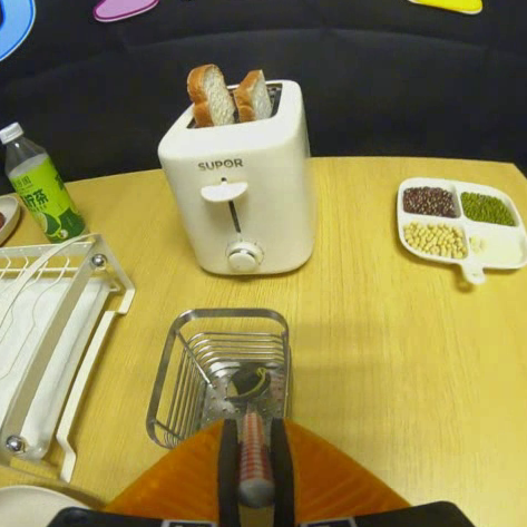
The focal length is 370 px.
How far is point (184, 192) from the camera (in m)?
0.297
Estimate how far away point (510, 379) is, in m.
0.247
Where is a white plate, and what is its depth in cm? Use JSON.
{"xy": [3, 202], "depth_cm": 58.7}
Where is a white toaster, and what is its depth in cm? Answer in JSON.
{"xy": [235, 166], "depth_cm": 26.9}
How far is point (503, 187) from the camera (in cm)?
43.0
